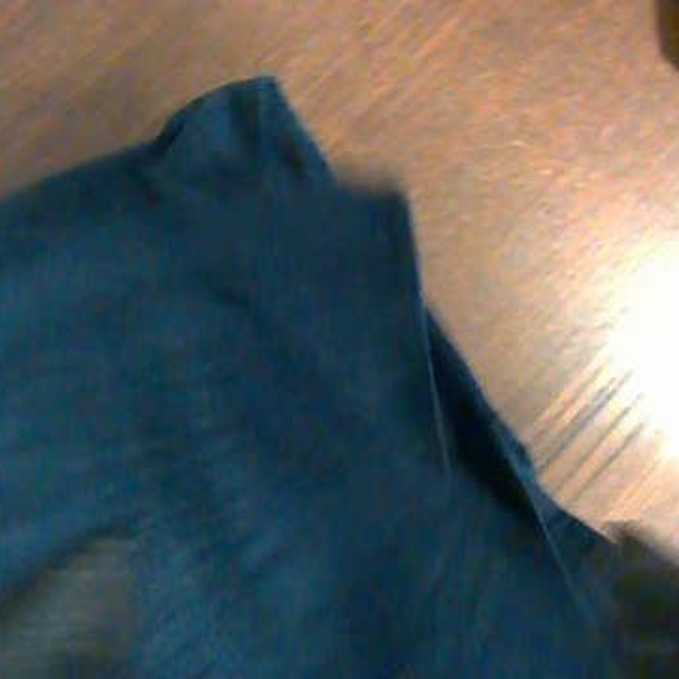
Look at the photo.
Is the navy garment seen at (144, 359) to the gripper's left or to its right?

left

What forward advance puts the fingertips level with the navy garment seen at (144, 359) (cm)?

roughly 15.0 cm

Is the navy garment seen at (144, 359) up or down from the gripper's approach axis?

down

